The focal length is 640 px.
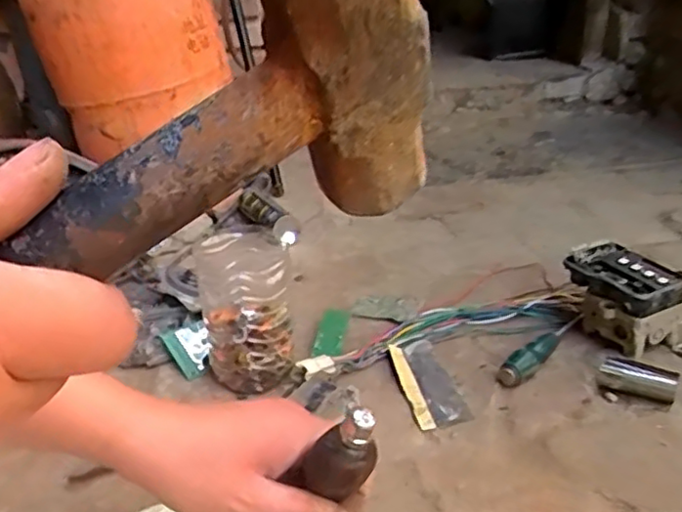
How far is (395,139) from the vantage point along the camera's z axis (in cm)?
19.5

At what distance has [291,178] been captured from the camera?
1.44 metres

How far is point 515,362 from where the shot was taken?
69.4cm

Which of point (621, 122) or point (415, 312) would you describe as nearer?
point (415, 312)

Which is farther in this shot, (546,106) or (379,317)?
(546,106)

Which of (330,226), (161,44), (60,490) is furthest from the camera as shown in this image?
(330,226)

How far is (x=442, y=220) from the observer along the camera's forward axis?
46.12 inches

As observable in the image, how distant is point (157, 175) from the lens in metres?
0.16

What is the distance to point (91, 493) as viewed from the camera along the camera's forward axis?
1.965 ft

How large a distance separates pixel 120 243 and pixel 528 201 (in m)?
1.05

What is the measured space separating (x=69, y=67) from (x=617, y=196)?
94.6 cm

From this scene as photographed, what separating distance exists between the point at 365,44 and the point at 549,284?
2.628ft

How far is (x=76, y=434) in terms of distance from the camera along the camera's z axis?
1.024 feet

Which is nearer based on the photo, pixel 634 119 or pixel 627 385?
pixel 627 385

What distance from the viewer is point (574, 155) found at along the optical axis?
4.303ft

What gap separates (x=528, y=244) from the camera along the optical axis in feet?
3.25

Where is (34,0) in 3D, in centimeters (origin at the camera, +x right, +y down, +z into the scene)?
(-48.5, -40.4, 102.8)

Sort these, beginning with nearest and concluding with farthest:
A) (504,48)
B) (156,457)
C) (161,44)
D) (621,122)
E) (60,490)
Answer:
(156,457) → (60,490) → (161,44) → (621,122) → (504,48)

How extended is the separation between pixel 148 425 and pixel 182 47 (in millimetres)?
909

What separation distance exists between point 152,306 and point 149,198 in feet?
2.38

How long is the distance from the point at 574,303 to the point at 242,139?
2.383 ft

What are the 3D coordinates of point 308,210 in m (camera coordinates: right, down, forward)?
(-0.071, -0.098, 1.401)

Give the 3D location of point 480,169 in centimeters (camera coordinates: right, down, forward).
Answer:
(29.0, -18.0, 135.3)
